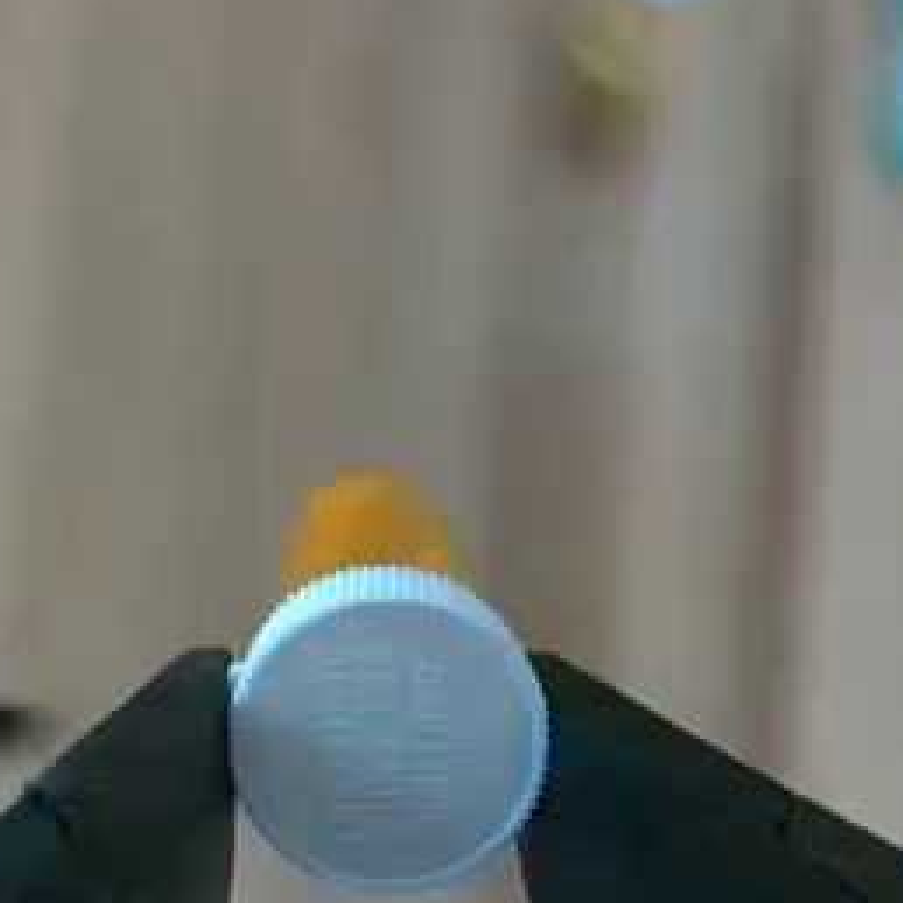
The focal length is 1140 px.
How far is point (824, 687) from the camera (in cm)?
28.8
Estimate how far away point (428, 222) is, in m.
0.321
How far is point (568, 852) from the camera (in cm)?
8.8
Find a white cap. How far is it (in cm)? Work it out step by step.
Position in the image: (393, 729)
Edge pixels: (390, 568), (390, 890)
Apparent span = 890 − 568 = 322 px
True span ≈ 2.6 cm
Distance from the camera = focal length × true span / apparent span = 1140 × 2.6 / 322 = 9.2 cm
